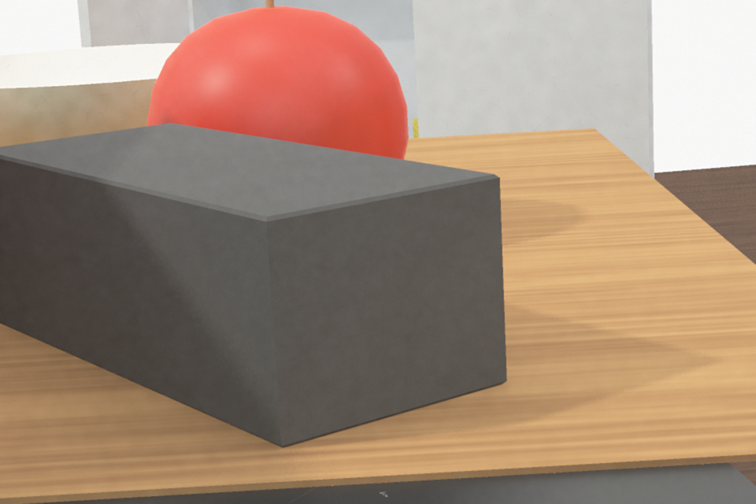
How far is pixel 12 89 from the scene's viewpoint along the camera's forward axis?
575mm

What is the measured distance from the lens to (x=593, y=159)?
24.57 inches

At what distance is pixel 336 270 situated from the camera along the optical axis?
308mm

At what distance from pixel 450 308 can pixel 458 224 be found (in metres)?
0.018

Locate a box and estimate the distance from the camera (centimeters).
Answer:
(257,273), 30.3 centimeters

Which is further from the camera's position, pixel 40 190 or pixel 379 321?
pixel 40 190

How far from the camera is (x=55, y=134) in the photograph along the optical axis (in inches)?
23.12

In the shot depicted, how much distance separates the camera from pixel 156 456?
0.307 metres

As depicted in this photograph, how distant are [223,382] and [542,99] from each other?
1941 mm

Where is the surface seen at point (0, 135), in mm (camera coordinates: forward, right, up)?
(591, -143, 44)

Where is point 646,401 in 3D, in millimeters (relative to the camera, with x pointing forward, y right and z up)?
(324, 56, -31)

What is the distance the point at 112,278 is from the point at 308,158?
0.174 ft

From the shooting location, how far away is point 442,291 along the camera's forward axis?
1.068ft

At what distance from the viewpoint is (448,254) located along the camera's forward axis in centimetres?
32.5

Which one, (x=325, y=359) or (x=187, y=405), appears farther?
(x=187, y=405)

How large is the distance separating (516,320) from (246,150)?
0.261 feet

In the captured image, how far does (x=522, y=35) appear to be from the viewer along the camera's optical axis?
7.256ft

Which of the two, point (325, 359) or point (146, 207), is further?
point (146, 207)
